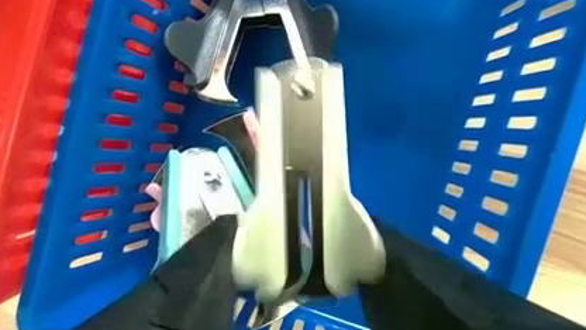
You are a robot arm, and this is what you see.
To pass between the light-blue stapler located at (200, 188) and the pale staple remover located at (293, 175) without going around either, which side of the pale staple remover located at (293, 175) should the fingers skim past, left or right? left
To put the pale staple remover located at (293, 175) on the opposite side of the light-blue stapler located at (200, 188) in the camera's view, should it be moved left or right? left
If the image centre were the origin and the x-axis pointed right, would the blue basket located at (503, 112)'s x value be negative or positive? positive
